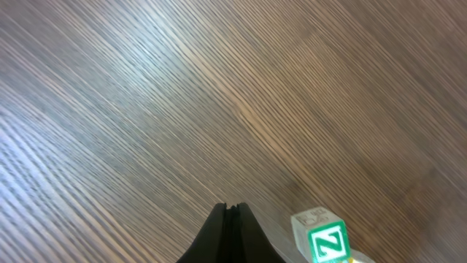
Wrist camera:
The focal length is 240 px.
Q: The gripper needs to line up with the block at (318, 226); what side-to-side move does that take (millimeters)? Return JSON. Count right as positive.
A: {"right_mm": 61}
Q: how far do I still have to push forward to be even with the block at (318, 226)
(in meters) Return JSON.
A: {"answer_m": 0.051}
